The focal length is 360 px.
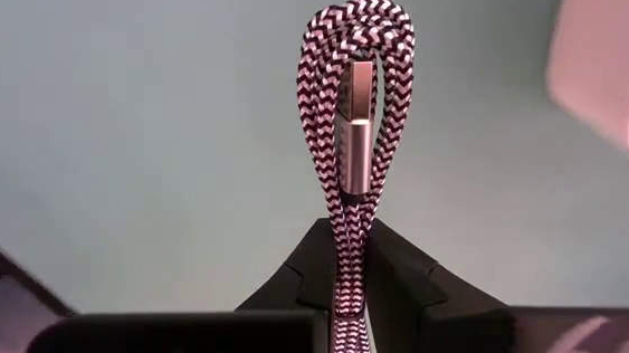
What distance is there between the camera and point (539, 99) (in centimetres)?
20.4

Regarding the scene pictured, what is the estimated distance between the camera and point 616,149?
0.206 metres

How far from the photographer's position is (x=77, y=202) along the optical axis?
264 mm

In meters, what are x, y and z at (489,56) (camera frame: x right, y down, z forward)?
(0.097, -0.066, 0.199)

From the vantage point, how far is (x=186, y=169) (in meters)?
0.242

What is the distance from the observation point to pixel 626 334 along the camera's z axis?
0.035 meters

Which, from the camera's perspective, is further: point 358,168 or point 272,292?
point 358,168

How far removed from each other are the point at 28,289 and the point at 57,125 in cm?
15.2

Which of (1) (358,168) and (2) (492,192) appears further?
(2) (492,192)

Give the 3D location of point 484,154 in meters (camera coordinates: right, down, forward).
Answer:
(0.105, -0.013, 0.222)

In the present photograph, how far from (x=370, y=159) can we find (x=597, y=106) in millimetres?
128

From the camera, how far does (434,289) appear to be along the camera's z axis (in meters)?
0.065

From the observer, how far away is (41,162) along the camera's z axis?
0.256 meters

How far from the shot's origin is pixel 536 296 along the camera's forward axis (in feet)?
0.818

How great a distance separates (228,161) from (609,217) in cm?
24.3

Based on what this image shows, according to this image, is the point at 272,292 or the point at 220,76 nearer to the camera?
the point at 272,292

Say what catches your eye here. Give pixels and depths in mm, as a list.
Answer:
- metal plug [353, 124]: 87 mm

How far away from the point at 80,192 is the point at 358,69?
0.252 metres
